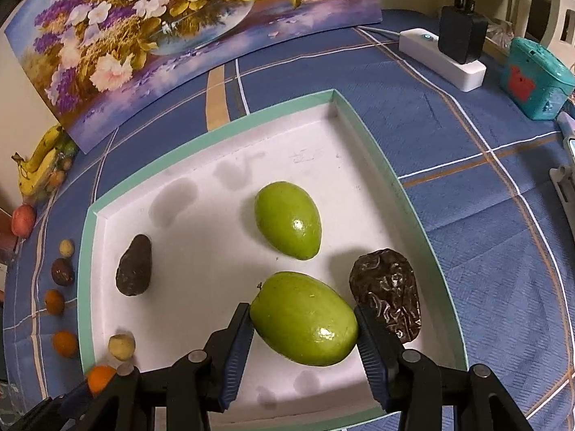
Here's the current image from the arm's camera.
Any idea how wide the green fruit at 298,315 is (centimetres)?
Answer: About 4.7 centimetres.
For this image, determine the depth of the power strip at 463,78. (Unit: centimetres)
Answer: About 18.4 centimetres.
